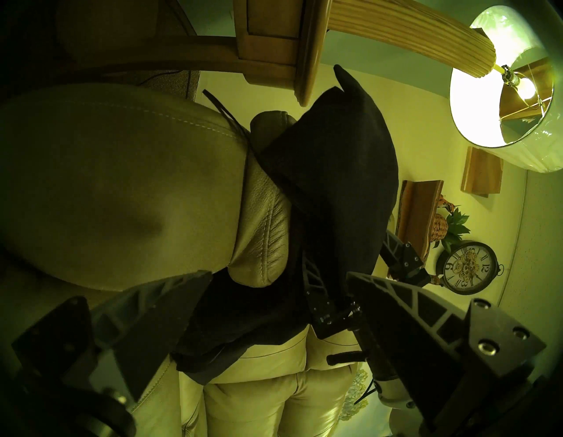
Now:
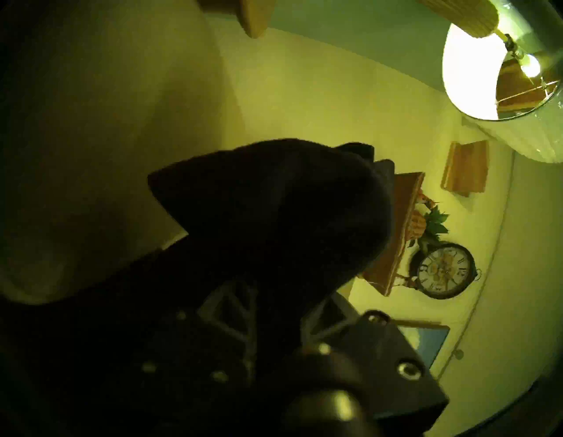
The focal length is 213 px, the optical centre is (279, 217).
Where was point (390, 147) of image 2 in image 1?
[410, 157]
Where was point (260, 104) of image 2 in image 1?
hidden
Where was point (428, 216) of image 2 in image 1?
[450, 219]
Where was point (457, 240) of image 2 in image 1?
[479, 238]
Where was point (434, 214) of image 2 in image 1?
[455, 216]
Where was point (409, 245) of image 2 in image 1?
[434, 246]
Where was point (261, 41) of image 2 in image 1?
hidden
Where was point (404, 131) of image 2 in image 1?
[422, 141]
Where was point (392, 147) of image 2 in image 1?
[413, 153]
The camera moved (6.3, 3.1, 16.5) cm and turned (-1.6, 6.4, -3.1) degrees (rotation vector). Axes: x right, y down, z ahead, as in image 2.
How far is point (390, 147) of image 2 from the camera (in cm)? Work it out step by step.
In image 1: (410, 157)
Lens distortion: too large to triangulate
Depth ≈ 114.3 cm
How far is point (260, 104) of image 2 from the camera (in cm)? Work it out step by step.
In image 1: hidden, so can't triangulate
Depth ≈ 104.1 cm
